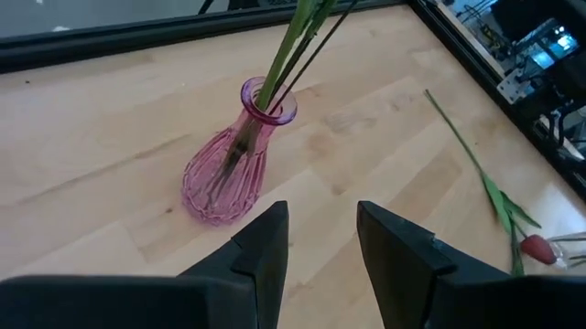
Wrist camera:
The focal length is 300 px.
the pink vase at [224, 169] distance along gripper axis (millimetres): 113
the pink vase at [224, 169] lateral offset (millimetres; use signs: + is left): 64
